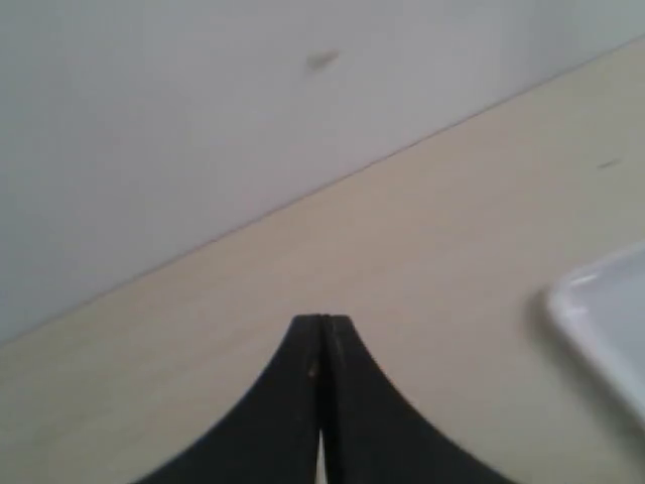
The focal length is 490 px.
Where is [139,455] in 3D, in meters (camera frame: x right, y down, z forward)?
(-0.122, 0.159, 0.338)

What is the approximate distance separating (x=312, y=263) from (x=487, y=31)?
0.232 m

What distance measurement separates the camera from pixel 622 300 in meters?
0.321

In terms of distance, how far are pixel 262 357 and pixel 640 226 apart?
283 mm

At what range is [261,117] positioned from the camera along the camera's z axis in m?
0.368

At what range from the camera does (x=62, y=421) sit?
1.208ft

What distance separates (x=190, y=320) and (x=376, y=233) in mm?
163

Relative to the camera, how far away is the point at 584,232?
1.181ft

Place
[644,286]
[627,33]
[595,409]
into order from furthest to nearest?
[627,33] > [644,286] > [595,409]

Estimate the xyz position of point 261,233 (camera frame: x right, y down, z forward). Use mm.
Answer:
(-52, 12, 431)

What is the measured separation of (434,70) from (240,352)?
0.883 feet

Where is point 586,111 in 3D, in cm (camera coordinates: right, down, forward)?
(23.1, -9.4, 43.6)

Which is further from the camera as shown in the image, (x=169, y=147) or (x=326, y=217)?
(x=326, y=217)

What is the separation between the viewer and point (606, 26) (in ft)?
1.476

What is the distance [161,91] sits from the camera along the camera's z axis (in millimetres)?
322

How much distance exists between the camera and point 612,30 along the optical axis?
17.98 inches

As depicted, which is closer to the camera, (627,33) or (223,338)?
(223,338)

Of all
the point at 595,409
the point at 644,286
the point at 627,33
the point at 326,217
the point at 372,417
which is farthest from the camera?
the point at 627,33

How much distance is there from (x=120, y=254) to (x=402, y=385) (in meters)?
0.246

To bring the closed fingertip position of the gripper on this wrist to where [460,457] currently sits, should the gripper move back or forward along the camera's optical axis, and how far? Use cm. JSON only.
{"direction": "back", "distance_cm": 5.5}

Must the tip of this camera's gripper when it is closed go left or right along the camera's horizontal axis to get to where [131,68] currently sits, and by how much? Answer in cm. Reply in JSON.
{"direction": "left", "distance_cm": 11.7}

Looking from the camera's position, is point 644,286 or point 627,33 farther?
point 627,33

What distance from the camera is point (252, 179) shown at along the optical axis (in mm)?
407

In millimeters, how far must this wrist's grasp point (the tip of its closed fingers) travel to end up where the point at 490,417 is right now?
220

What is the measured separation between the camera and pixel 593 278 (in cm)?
33.0

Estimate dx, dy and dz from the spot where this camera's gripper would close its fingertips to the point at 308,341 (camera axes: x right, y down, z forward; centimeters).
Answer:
(-0.4, -0.7, -2.0)

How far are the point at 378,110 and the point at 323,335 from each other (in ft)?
1.084
